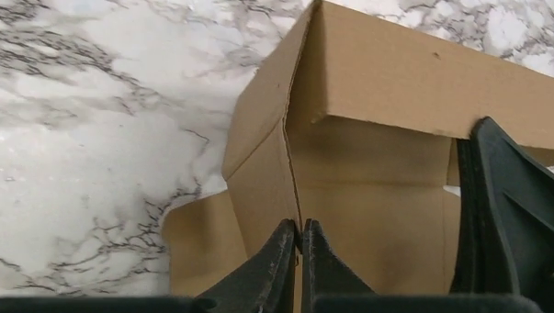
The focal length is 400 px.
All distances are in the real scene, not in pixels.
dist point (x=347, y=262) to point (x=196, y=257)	10.2cm
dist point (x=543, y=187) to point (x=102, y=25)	23.6cm
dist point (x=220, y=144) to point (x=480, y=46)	26.8cm
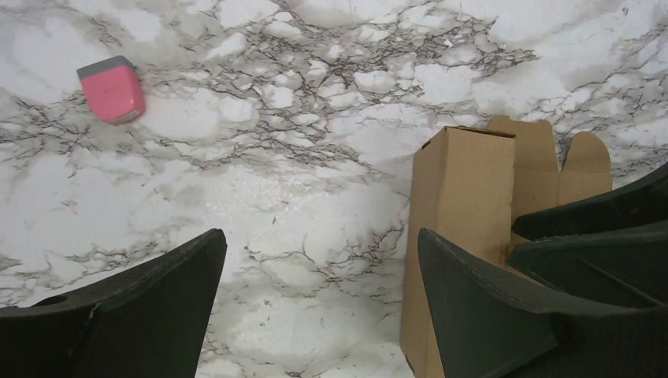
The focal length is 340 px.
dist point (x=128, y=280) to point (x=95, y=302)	1.7cm
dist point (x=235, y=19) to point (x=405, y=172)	22.1cm
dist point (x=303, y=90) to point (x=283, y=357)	24.9cm
